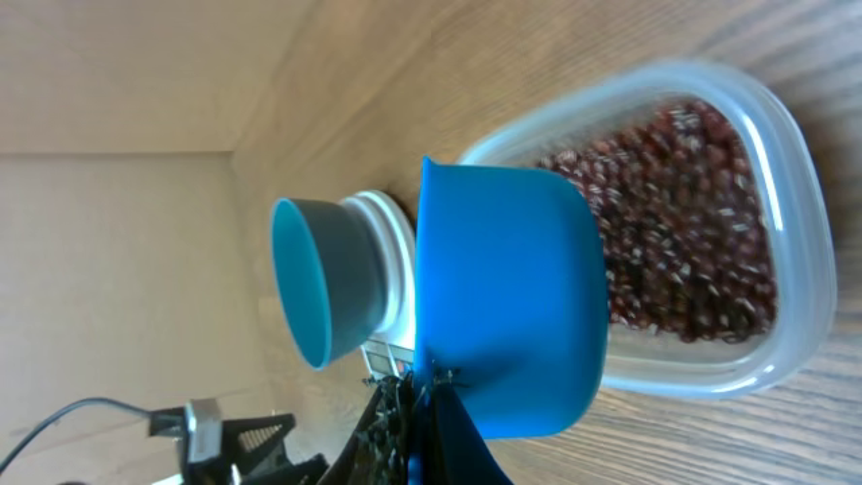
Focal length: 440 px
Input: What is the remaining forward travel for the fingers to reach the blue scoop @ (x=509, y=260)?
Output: 0.9 in
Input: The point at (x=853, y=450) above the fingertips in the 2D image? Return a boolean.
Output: false
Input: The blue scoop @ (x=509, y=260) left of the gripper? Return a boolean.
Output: false
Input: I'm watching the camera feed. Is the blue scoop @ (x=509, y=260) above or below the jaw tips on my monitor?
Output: above
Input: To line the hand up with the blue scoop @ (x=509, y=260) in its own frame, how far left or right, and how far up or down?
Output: 0.8 in right, 0.9 in up
